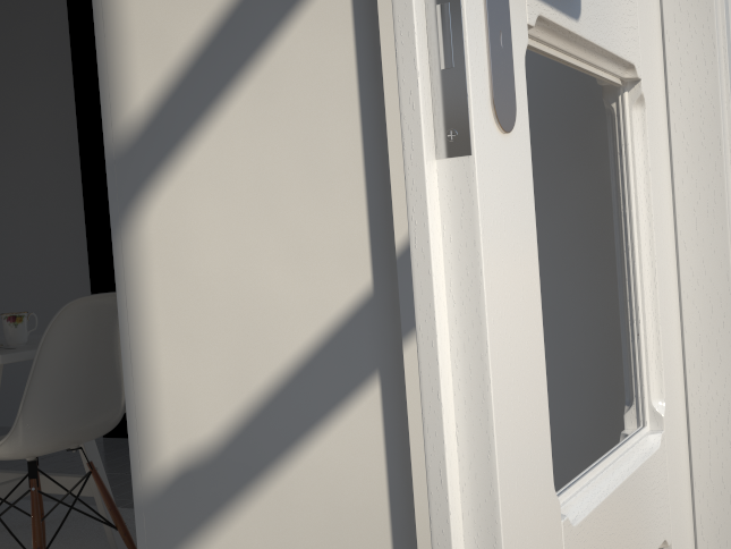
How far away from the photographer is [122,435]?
5.07 m

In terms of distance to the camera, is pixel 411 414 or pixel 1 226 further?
pixel 1 226

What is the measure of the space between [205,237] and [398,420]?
0.40 meters

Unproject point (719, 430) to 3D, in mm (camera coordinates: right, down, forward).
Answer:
(361, 160, 1051)

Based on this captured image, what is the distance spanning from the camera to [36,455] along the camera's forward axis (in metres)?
2.44

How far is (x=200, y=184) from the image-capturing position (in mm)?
1475

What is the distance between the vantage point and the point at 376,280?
1.35m

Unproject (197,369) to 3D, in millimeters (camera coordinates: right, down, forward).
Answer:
(-252, 142, 1495)

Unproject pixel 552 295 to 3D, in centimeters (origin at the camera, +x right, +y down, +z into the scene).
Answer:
(22, 2, 120)

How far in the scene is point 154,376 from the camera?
1535mm

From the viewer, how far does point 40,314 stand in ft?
18.3

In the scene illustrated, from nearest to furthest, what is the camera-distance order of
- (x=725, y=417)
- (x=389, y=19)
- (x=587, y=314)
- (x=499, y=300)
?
(x=499, y=300)
(x=725, y=417)
(x=587, y=314)
(x=389, y=19)

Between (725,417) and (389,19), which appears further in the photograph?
(389,19)

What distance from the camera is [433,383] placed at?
0.58 metres

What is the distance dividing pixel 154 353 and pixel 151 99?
39cm

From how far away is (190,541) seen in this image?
152 centimetres

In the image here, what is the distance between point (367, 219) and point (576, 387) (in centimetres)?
36

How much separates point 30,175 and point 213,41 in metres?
4.43

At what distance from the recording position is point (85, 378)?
2.47 metres

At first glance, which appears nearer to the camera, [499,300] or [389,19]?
[499,300]

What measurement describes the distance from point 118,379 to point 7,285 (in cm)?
341

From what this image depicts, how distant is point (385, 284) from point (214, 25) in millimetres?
459

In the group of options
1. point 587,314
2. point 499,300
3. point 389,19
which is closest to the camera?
point 499,300
